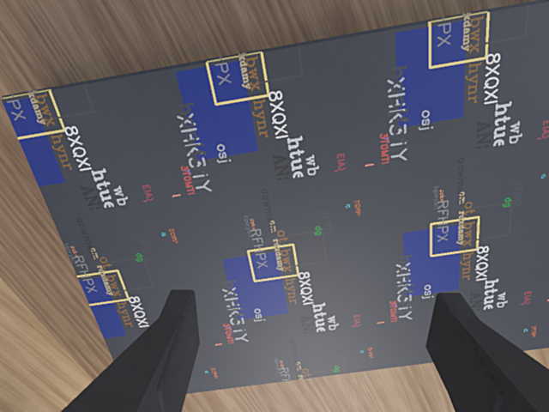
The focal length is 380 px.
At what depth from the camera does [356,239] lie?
153 millimetres

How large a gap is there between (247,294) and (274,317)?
0.017m

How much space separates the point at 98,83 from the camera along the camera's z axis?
0.130 m

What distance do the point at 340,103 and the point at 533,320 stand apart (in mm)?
132

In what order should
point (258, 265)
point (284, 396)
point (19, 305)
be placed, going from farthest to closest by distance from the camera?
point (284, 396) → point (19, 305) → point (258, 265)

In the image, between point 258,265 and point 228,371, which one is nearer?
point 258,265

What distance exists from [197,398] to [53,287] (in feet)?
0.347

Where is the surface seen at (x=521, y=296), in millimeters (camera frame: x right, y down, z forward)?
(107, 39, 164)

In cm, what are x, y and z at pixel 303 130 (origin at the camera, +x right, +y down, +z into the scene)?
(1.0, -2.7, 13.6)

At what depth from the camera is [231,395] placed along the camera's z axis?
229 millimetres

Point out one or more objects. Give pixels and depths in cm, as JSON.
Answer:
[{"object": "book", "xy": [310, 193], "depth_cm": 14.6}]

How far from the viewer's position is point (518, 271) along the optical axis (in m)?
0.160

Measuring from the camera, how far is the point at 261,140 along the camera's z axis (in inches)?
5.41

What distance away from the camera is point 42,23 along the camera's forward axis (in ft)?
0.493

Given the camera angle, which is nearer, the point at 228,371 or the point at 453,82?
the point at 453,82

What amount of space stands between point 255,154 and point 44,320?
0.158 meters

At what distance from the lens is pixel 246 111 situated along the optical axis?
13.3 cm

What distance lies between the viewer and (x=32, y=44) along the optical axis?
6.03 inches
